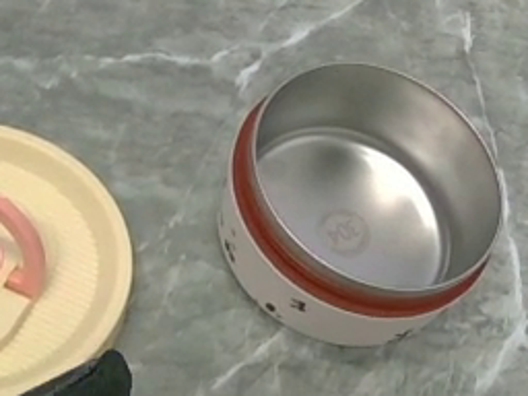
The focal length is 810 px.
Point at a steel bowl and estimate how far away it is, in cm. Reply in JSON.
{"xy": [372, 174], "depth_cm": 38.0}
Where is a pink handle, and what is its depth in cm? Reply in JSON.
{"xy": [27, 277], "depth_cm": 28.7}
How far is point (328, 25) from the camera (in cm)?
42.9
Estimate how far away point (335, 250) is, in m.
0.36
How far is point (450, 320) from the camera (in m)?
0.38
